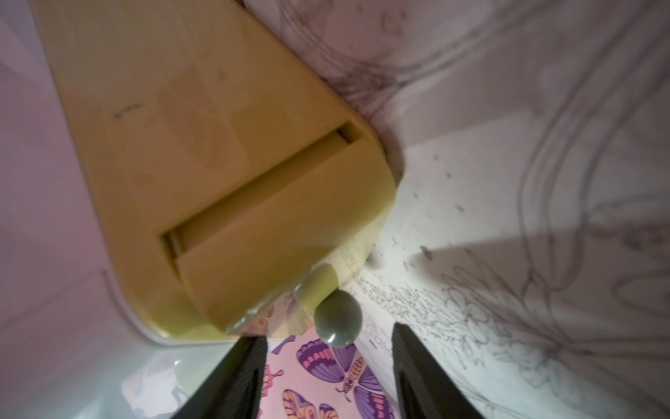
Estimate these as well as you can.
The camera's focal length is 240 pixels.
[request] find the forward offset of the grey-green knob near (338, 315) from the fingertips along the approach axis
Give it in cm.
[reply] roughly 3.1 centimetres
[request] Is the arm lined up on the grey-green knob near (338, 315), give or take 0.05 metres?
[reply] yes
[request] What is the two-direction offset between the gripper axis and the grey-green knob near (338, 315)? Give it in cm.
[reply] right 0.5 centimetres, down 2.4 centimetres
